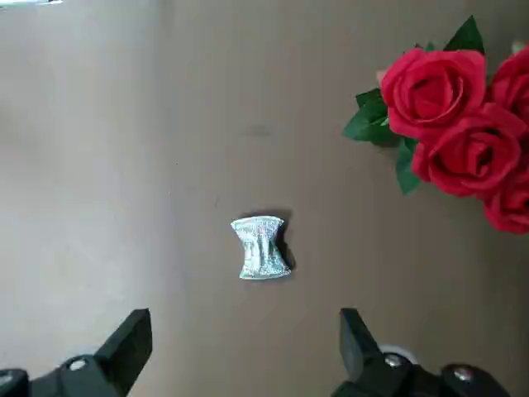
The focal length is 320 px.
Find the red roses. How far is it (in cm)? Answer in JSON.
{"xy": [463, 124], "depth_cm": 21.6}
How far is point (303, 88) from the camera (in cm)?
56.2
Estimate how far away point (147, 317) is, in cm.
14.4
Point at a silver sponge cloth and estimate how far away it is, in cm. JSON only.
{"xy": [260, 246], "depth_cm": 57.6}
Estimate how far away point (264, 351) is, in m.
0.62
